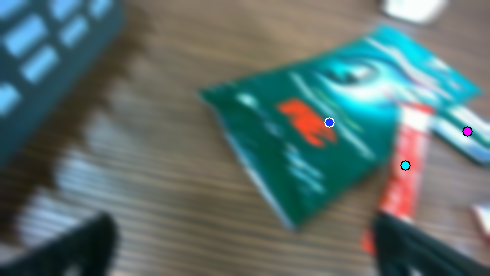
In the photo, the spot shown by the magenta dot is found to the right of the gripper.
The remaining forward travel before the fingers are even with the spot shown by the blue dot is 14.3 centimetres.
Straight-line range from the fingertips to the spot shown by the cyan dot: 18.3 centimetres.
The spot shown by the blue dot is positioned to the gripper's right.
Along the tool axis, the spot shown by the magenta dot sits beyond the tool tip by 16.8 centimetres.
